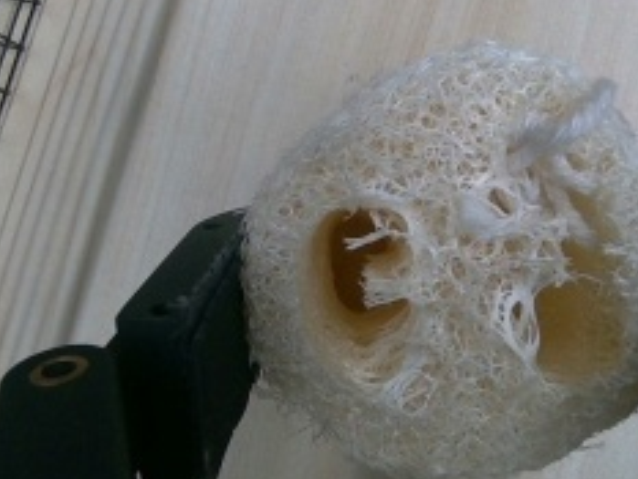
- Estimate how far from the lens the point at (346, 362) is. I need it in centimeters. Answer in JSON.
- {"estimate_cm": 6.9}
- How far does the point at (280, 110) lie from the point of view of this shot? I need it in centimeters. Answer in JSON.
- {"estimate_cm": 16.2}
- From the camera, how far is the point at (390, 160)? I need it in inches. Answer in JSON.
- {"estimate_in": 2.5}
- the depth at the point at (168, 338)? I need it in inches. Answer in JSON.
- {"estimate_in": 2.6}
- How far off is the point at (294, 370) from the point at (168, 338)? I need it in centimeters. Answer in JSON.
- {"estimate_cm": 1.6}
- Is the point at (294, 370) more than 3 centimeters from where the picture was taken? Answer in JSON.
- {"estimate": true}
